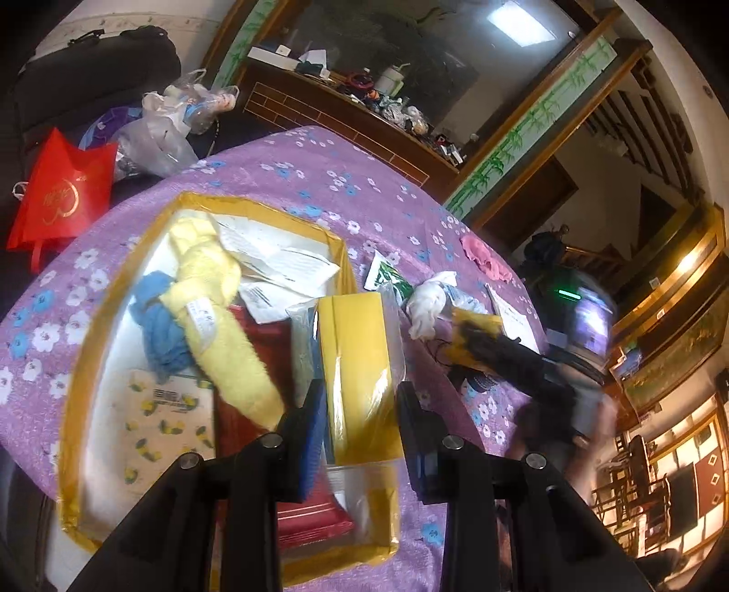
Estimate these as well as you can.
Which of these two is further from the camera: the spot at pixel x=531, y=104, the yellow towel seen at x=219, y=319? Answer in JSON. Answer: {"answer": "spot at pixel x=531, y=104"}
If I'm looking through this camera, how far away is the red packet seen at x=275, y=359 (metres)? Answer in JSON. Answer: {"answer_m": 0.183}
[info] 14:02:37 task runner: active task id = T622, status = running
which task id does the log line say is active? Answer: T622
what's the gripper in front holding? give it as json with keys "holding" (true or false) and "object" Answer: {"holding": true, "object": "yellow item in clear plastic"}
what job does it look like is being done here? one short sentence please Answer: it looks like items are being moved into or out of a box on a table.
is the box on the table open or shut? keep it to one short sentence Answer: the box is open at the top.
